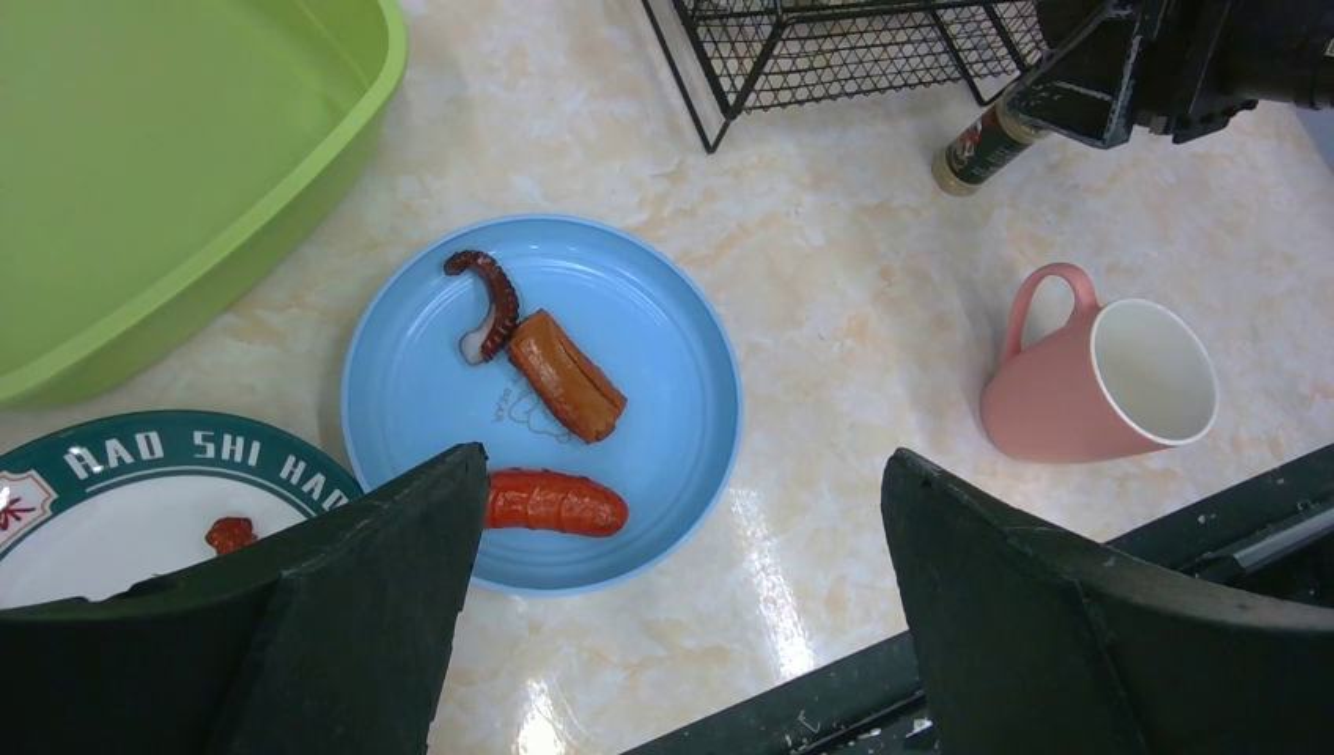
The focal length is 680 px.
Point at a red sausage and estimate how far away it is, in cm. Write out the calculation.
Position in the image: (540, 499)
Opposite edges: (555, 530), (560, 473)
Span in pixels = √((560 - 555)² + (530 - 473)²) = 57 px
Physical span ≈ 2.7 cm
Depth = focal length · physical span / span in pixels = 680 · 2.7 / 57 = 32.2 cm
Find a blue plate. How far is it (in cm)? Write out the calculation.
Position in the image: (428, 401)
Opposite edges: (397, 273), (698, 526)
Span in pixels = √((698 - 397)² + (526 - 273)²) = 393 px
Physical span ≈ 19.9 cm
Depth = focal length · physical span / span in pixels = 680 · 19.9 / 393 = 34.4 cm
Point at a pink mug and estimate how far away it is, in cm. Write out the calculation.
Position in the image: (1105, 394)
Opposite edges: (1079, 461), (1135, 299)
Span in pixels = √((1135 - 1079)² + (461 - 299)²) = 171 px
Physical span ≈ 9.3 cm
Depth = focal length · physical span / span in pixels = 680 · 9.3 / 171 = 37.0 cm
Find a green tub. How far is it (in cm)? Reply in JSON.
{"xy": [192, 109], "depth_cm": 36.1}
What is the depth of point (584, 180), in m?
0.41
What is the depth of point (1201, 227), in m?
0.56
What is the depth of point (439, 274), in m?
0.35
